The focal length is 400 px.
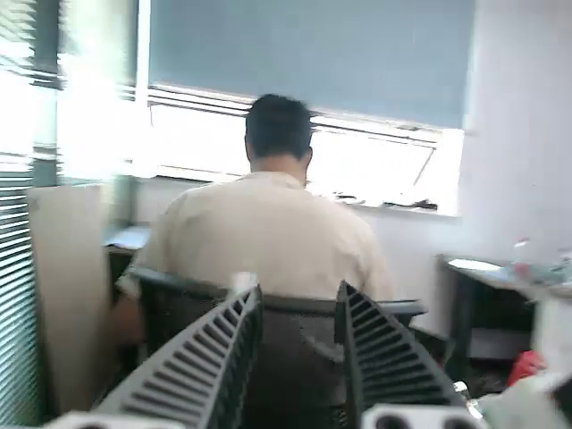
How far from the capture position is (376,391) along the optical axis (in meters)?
0.09

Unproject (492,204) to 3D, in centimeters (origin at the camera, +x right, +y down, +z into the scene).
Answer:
(116.7, -6.9, 231.1)

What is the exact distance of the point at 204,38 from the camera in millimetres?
1984

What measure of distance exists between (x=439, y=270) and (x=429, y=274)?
0.203 feet

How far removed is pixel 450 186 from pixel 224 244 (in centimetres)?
190.9

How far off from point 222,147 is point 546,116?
71.43 inches

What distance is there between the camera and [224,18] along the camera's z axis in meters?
1.98

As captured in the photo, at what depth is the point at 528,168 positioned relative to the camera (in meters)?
2.30

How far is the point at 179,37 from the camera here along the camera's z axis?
6.452ft

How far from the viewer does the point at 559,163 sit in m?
2.31

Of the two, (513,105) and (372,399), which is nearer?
(372,399)

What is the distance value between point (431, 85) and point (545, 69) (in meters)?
0.69

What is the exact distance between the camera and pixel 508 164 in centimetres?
229.4

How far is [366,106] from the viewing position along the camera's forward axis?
2133mm

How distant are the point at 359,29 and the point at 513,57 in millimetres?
893

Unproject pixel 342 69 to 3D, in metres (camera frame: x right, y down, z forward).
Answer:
(0.287, -0.760, 2.091)

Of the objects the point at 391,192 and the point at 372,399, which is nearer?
the point at 372,399

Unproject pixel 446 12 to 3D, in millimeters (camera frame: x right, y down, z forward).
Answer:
(834, -1066, 2124)

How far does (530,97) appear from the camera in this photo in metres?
2.26

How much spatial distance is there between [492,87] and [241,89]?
1.38 meters

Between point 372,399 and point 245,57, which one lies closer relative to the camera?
point 372,399
